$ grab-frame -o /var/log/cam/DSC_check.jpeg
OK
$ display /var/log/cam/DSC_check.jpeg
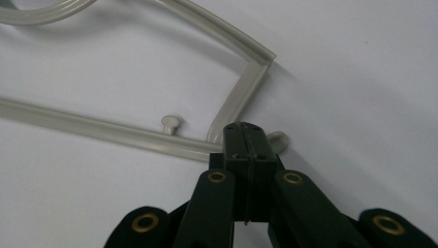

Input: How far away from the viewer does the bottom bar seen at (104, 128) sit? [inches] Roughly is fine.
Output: 5
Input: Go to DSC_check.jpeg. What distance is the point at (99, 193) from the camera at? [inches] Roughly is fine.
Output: 5
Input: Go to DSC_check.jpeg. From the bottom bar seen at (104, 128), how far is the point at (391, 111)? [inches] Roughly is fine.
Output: 6
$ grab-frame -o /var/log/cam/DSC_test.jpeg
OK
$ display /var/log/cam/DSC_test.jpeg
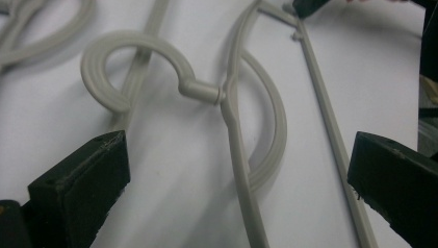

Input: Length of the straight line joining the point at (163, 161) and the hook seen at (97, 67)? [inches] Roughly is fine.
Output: 3
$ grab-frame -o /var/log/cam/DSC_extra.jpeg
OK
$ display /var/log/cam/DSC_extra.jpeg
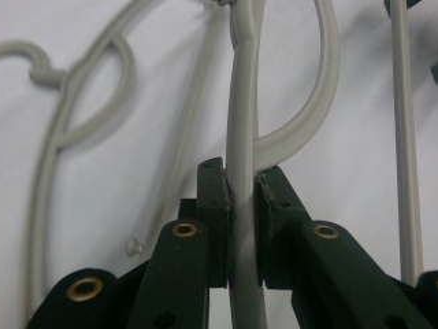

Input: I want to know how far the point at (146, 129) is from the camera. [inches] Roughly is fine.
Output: 9
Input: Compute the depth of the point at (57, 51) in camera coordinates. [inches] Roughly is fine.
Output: 10
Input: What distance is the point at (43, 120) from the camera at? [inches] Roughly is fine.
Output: 9
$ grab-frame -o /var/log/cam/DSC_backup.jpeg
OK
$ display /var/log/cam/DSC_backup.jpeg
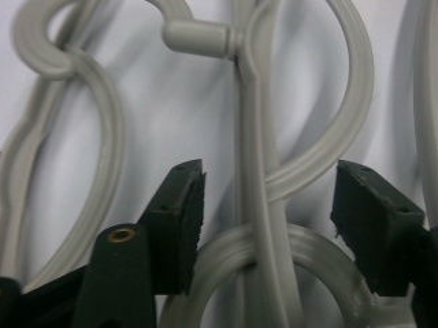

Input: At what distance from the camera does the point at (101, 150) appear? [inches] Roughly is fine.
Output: 5
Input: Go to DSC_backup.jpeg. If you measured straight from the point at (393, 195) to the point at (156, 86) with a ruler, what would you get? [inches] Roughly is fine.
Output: 5
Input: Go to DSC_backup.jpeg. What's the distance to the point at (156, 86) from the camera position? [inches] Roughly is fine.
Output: 6
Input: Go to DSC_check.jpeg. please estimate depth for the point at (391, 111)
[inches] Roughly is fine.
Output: 5
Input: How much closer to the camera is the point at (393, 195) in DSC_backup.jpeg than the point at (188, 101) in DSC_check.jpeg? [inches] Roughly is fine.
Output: 2
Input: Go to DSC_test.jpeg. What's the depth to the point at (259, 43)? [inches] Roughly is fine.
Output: 9
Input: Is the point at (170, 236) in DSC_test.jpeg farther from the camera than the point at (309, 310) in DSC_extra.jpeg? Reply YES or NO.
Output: YES
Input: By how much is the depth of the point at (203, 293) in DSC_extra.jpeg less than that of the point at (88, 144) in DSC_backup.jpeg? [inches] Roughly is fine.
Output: 3
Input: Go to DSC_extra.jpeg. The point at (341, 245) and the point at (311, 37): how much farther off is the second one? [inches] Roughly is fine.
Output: 9
